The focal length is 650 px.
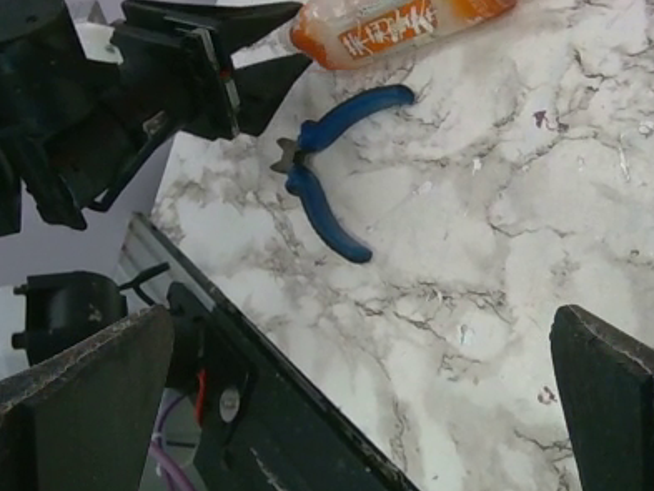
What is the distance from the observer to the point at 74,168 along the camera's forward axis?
0.384m

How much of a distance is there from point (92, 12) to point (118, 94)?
117mm

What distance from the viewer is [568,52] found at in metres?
0.321

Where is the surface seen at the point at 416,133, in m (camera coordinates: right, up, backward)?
(0.057, 0.071, -0.409)

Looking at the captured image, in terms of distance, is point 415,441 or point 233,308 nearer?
point 415,441

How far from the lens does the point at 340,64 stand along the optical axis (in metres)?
0.458

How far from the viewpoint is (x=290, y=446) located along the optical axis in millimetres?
462

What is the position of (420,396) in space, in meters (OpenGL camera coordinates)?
(0.053, -0.085, -0.365)

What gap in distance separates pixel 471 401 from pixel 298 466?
0.165 m

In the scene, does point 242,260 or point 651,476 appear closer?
point 651,476

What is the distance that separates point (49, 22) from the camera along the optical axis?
0.330 metres

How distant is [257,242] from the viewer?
1.829 feet

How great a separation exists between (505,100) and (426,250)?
3.81 inches

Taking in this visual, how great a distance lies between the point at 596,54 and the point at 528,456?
0.197 meters

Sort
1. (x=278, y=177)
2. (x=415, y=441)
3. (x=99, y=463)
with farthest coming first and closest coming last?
(x=278, y=177), (x=415, y=441), (x=99, y=463)

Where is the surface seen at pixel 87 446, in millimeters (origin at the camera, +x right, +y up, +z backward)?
(-39, -33, -112)

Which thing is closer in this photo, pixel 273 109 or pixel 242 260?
pixel 273 109

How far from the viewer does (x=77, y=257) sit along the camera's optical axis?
0.819 m

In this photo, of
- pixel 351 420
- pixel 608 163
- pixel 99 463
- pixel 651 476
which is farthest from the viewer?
pixel 351 420

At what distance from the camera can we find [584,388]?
120 millimetres

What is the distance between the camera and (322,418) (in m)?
0.441

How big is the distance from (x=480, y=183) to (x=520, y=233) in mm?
43

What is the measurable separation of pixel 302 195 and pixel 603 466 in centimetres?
37.7
